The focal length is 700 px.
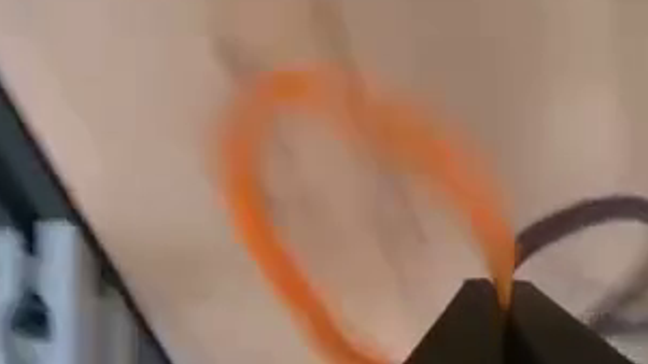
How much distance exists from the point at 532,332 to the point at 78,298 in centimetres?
9.9

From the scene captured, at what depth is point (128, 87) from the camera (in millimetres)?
127

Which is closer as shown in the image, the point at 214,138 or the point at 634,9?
the point at 634,9

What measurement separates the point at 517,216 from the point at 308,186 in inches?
1.53

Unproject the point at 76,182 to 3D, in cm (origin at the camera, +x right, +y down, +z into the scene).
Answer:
(-4.6, 0.0, 14.2)

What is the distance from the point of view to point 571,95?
0.109 m

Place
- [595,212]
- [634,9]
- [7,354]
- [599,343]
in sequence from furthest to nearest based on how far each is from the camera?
[7,354] > [595,212] > [634,9] > [599,343]

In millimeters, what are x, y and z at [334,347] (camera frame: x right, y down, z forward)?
(3, 36, 153)

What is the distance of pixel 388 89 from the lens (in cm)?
11.6

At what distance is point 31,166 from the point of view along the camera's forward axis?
141 millimetres

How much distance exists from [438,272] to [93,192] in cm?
6.8

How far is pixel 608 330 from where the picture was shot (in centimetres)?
13.5

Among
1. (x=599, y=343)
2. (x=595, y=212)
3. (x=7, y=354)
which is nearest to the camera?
(x=599, y=343)

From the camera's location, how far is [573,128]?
0.369 ft

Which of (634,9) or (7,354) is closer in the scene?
(634,9)

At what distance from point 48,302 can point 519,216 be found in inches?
3.69

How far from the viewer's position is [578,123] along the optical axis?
112mm

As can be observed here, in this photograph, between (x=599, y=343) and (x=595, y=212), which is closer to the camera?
(x=599, y=343)

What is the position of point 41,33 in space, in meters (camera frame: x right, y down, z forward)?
(-0.046, -0.025, 0.125)

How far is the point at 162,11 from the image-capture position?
11.7 cm

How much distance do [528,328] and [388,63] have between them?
0.050 m

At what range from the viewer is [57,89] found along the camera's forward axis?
130 millimetres

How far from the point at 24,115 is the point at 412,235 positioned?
0.241ft
